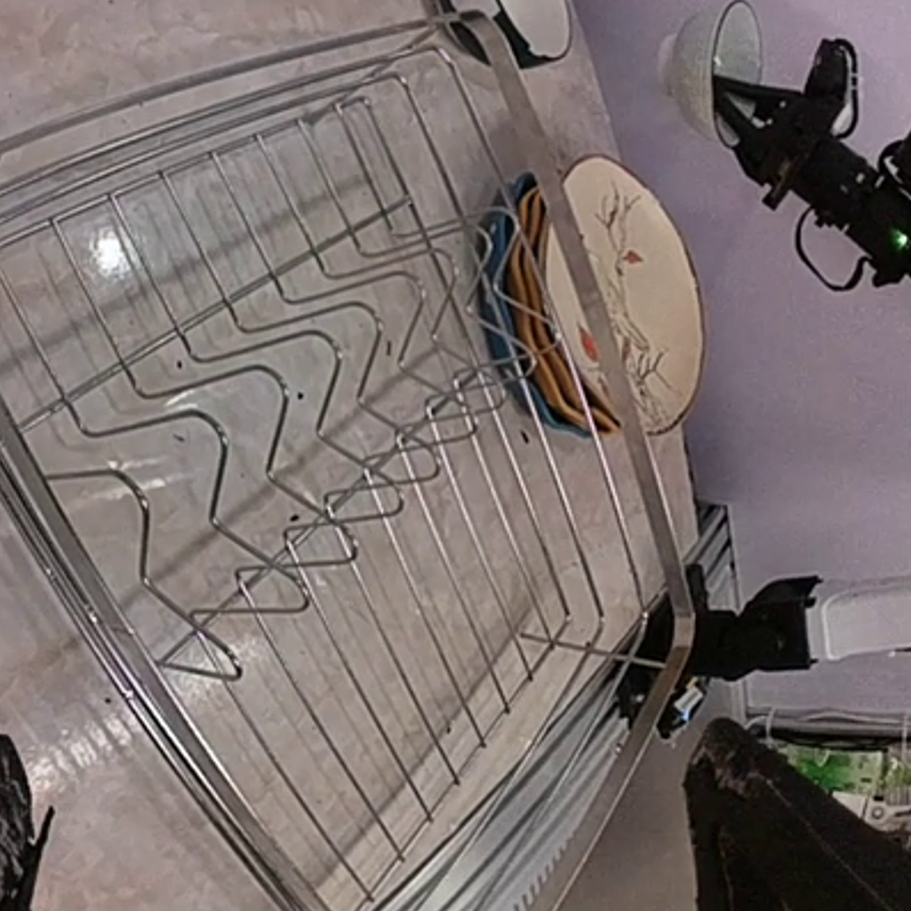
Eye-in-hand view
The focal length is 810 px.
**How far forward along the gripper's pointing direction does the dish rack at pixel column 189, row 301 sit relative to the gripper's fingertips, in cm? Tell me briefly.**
About 28.1 centimeters.

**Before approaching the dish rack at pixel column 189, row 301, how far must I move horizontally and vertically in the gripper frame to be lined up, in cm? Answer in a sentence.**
Move 7.2 centimeters left and 4.2 centimeters down.

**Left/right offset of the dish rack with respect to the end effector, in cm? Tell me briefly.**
Roughly 7.2 centimeters left.

